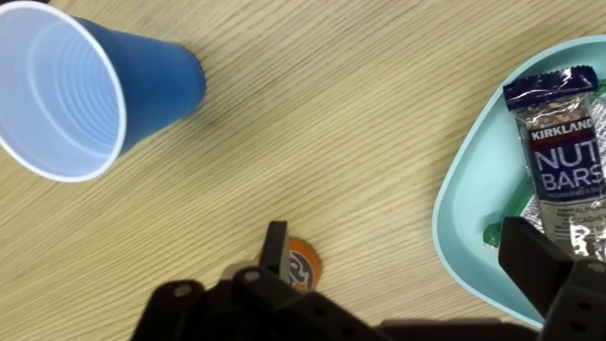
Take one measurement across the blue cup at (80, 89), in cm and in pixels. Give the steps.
Actual size ≈ 8.8 cm
Endpoints: (53, 179), (100, 26)
Size in pixels = sqrt((100 - 53)^2 + (179 - 26)^2) = 160 px
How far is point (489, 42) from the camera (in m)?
0.26
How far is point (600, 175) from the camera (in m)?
0.23
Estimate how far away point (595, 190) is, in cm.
23.5
